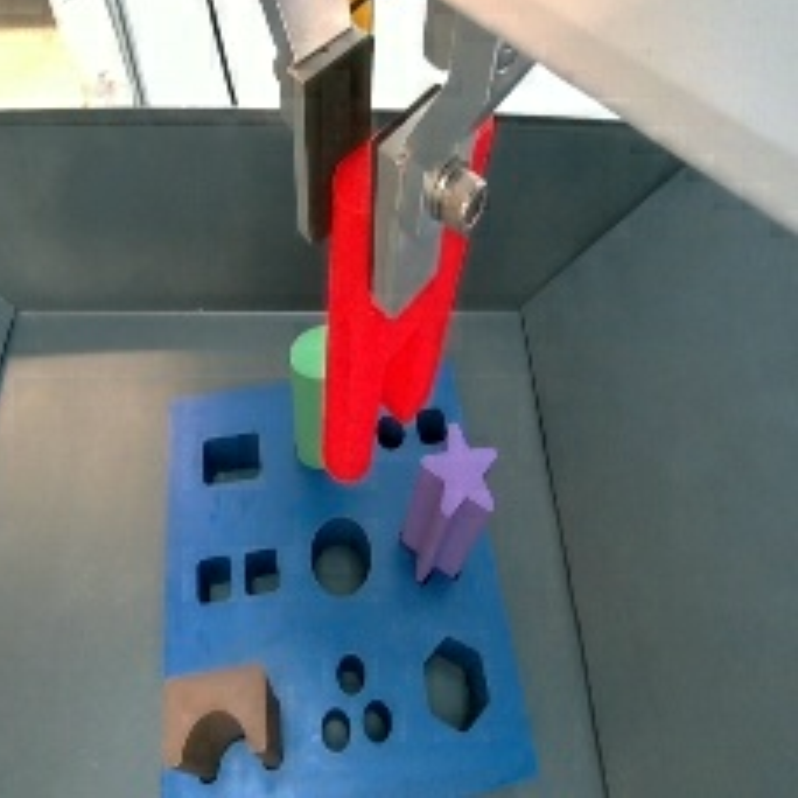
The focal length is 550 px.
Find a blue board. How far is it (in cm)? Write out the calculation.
Position in the image: (246, 516)
Opposite edges: (169, 589), (495, 589)
Span in the image = 495 - 169 = 326 px
Real span ≈ 22.4 cm
Distance from the camera = focal length * real span / span in the image = 550 * 22.4 / 326 = 37.8 cm
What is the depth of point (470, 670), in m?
0.384
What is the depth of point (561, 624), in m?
0.417
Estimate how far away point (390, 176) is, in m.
0.125
